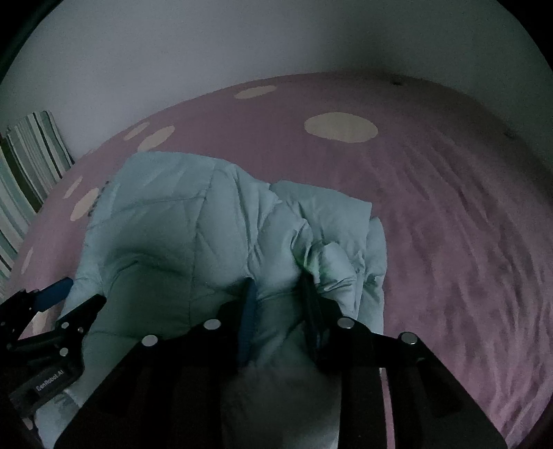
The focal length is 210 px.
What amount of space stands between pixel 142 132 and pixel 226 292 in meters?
0.57

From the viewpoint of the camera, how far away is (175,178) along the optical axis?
0.407ft

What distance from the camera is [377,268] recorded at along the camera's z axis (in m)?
0.12

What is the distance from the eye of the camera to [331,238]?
117 millimetres

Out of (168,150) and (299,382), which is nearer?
(299,382)

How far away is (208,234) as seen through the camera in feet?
0.36

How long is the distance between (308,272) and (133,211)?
0.375 ft

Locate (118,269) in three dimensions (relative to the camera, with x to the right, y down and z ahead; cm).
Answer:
(-10.2, 2.4, 10.6)

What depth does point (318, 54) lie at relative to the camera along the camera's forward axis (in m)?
0.45

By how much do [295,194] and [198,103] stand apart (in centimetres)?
51.2

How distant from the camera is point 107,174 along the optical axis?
343 millimetres

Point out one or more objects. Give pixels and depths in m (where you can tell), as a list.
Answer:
- pale wall (277, 41)
- jacket (166, 207): 0.115 m
- pink bedspread (449, 242): 0.132 m
- striped pillow (31, 155)

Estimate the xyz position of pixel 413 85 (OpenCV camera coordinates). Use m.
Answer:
(0.394, -0.423, 0.403)

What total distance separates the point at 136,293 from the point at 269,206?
94 millimetres

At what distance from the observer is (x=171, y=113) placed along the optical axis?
477 millimetres

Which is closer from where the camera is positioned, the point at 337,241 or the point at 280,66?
the point at 337,241

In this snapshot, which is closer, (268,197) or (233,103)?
(268,197)

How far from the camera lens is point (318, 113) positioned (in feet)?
0.98
